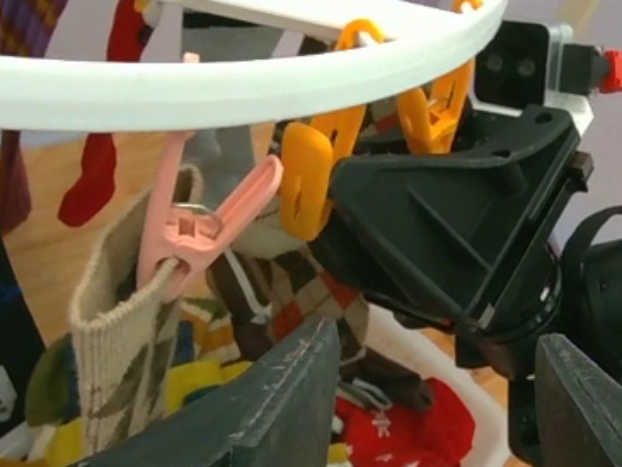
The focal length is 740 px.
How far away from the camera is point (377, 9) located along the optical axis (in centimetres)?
21.8

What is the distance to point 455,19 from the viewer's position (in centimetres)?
22.5

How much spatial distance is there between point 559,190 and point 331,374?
185mm

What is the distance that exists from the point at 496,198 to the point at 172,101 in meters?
0.147

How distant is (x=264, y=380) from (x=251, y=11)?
133mm

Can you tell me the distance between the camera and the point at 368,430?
0.555 metres

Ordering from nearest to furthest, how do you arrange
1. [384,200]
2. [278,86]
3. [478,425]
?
1. [278,86]
2. [384,200]
3. [478,425]

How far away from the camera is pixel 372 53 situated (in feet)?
0.641

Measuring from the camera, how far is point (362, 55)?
7.57 inches

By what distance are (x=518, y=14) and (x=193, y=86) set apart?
0.844 meters

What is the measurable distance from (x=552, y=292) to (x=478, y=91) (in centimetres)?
10.6

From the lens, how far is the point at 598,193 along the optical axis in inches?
35.53

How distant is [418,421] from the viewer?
581mm

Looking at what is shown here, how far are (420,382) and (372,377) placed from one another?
49 mm

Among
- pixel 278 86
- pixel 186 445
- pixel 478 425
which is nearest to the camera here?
pixel 186 445

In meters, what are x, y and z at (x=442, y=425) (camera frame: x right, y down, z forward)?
(0.107, 0.156, 0.589)

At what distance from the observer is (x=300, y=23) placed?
0.214 m

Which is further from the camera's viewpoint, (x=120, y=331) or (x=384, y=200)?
(x=384, y=200)

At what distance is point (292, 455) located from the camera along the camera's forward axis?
106mm

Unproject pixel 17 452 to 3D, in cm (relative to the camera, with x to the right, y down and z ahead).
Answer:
(-17.7, 13.5, 48.3)

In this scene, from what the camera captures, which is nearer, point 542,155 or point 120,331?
point 120,331

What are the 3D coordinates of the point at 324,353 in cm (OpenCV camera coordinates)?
(0.3, 2.1, 13.2)
